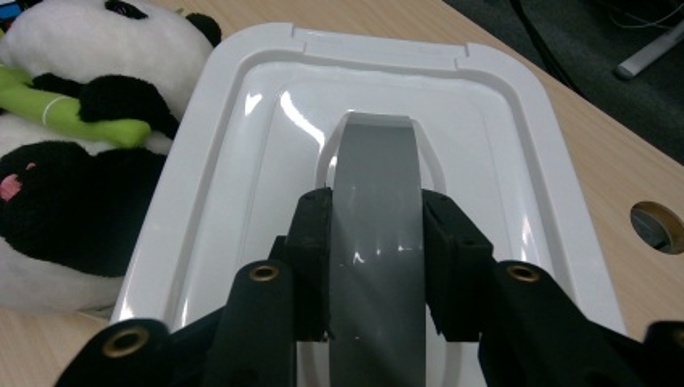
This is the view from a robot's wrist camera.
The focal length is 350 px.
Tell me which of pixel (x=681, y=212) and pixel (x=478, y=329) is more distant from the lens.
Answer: Pixel (x=681, y=212).
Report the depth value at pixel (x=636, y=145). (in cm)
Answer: 34.4 centimeters.
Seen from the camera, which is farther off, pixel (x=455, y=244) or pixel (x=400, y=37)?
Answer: Pixel (x=400, y=37).
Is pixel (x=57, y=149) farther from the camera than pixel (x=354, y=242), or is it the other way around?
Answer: Pixel (x=57, y=149).
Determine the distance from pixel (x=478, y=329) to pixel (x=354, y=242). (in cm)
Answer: 3.5 centimeters.
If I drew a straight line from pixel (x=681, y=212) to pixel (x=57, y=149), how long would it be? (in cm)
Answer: 45.1 centimeters.
